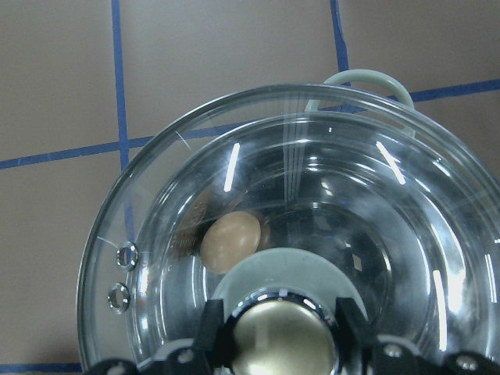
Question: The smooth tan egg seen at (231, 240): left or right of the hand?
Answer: Easy: left.

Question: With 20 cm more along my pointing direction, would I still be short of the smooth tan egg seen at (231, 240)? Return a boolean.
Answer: false

